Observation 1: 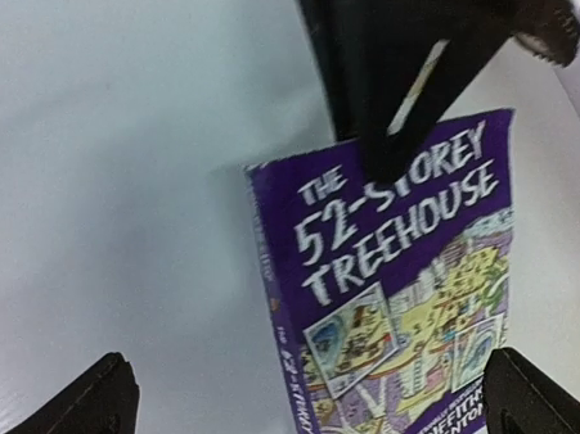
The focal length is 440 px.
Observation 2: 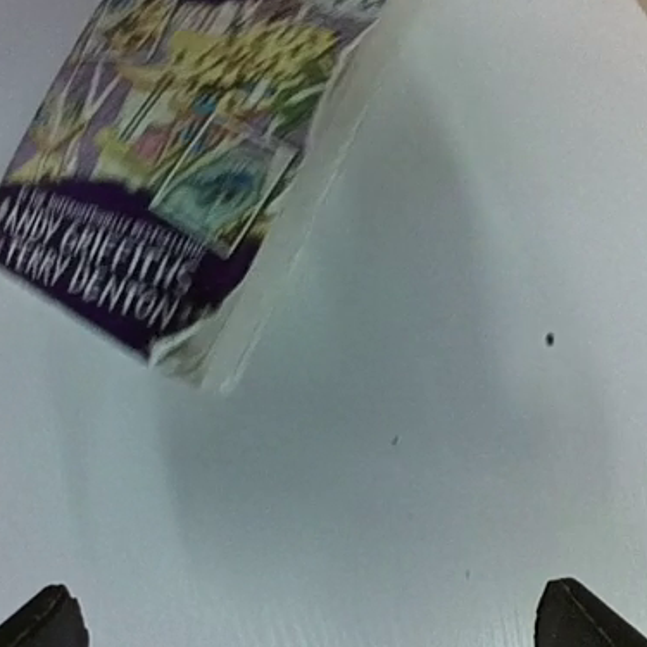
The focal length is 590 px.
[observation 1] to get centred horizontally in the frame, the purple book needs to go left.
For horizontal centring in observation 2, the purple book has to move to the right.
